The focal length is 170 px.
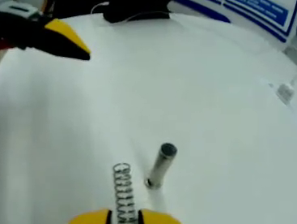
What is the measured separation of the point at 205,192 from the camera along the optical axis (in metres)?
0.14

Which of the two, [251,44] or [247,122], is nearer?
[247,122]

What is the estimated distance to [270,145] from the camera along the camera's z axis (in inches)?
7.85

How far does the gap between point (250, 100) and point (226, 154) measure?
0.14 metres

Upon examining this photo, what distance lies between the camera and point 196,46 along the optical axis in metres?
0.39

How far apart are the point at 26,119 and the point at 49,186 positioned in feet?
0.32

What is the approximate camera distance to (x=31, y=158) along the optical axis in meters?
0.14

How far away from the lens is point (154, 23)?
18.72 inches

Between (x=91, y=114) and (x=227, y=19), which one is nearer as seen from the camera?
(x=91, y=114)

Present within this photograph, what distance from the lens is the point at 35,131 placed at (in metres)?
0.16

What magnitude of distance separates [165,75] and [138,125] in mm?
115

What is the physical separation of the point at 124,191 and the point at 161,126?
0.282 ft

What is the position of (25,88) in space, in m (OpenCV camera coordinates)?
(-0.188, -0.043, 0.212)

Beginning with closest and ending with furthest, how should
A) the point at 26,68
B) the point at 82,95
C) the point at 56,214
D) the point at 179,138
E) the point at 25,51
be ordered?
the point at 56,214, the point at 179,138, the point at 82,95, the point at 26,68, the point at 25,51

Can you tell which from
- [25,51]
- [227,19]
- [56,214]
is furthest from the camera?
[227,19]

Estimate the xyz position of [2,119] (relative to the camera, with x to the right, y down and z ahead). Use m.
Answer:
(-0.193, 0.005, 0.166)

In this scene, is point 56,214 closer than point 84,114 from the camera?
Yes

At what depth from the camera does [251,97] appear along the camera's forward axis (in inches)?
10.67

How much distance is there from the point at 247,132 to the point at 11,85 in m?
0.37

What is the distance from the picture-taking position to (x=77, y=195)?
4.94 inches

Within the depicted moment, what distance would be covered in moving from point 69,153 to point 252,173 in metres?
0.21

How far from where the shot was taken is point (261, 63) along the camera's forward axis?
1.365 ft

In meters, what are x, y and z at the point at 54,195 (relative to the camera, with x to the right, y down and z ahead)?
(-0.082, 0.073, 0.120)
